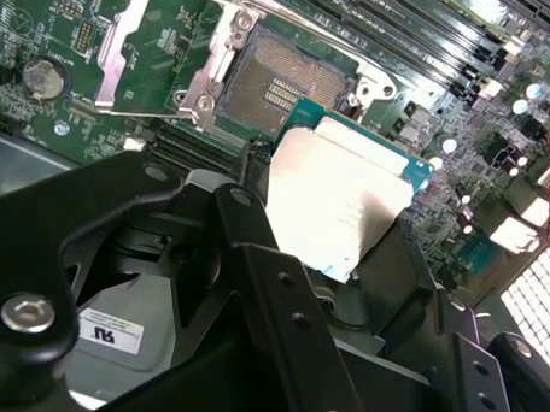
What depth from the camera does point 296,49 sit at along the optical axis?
24.4 cm

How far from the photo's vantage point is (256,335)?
0.078m

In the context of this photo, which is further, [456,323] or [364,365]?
[456,323]

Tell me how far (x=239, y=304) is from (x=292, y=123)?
73 millimetres

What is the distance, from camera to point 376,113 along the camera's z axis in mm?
261

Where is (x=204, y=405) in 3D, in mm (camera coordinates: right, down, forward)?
(-10, 28, 66)

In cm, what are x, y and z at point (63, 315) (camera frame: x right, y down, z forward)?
(-2.9, 1.5, 6.5)

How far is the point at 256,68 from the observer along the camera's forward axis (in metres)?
0.248

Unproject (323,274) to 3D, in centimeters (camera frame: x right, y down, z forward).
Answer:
(1.7, 2.4, 16.7)

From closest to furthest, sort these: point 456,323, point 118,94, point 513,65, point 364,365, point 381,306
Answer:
point 364,365, point 456,323, point 381,306, point 513,65, point 118,94

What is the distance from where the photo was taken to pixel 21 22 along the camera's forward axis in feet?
0.793

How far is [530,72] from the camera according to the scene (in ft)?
0.815

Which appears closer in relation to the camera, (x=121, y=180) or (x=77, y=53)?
(x=121, y=180)

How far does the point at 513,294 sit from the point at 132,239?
0.782ft

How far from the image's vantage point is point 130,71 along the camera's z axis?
252mm

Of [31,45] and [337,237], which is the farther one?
[31,45]

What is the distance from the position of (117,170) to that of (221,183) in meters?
0.033

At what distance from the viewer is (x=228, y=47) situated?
24.0 centimetres

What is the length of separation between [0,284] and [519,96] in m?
0.261

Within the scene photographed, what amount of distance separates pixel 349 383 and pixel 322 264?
0.093 metres

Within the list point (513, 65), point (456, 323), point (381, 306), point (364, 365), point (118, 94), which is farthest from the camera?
point (118, 94)

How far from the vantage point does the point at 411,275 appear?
13.4 centimetres

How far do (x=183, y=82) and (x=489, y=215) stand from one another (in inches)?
7.38
